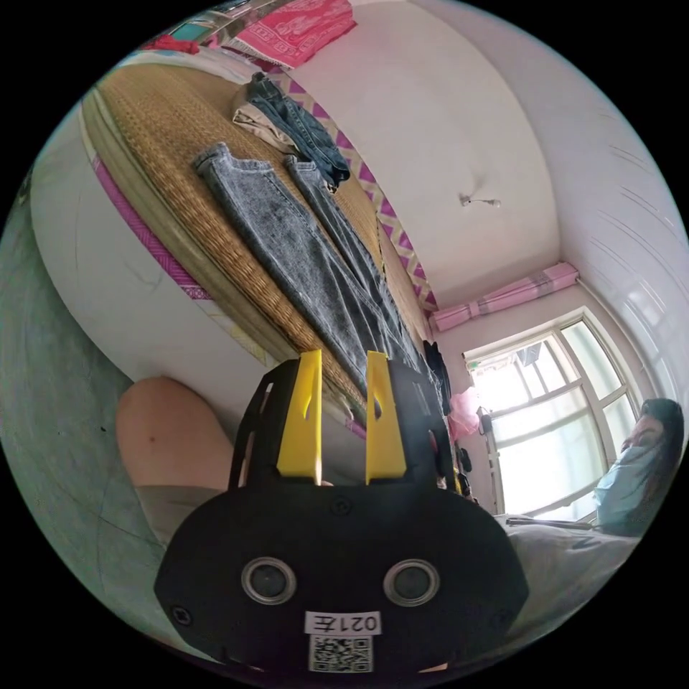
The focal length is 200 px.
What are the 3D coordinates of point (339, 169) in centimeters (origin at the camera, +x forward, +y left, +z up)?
(71.3, 2.8, 83.7)

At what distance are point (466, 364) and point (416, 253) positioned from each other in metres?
1.969

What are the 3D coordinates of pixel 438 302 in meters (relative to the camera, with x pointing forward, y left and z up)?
(3.561, -1.769, 0.922)

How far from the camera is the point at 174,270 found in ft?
0.713

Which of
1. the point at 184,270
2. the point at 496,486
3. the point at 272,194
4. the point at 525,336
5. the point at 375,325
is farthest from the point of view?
the point at 525,336

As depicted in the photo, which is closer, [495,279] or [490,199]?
[490,199]

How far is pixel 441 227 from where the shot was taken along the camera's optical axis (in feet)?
8.297

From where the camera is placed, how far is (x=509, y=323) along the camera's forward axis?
2764 millimetres

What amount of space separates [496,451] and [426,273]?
9.715 feet

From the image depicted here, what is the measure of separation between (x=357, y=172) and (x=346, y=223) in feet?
7.009

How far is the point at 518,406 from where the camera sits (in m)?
2.257

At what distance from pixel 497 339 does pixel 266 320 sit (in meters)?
3.617

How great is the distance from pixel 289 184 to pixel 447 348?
11.233ft

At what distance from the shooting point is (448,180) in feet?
6.447

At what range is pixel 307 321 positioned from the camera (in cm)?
37.8

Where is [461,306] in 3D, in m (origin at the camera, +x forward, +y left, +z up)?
(3.216, -2.061, 0.785)

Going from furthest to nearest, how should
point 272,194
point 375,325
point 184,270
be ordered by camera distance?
1. point 375,325
2. point 272,194
3. point 184,270

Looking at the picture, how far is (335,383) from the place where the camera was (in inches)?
16.01

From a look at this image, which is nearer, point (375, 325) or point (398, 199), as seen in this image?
point (375, 325)

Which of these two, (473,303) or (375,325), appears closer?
(375,325)

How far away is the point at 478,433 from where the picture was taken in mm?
2306

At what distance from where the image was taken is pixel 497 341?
2790 millimetres

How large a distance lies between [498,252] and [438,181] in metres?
1.571
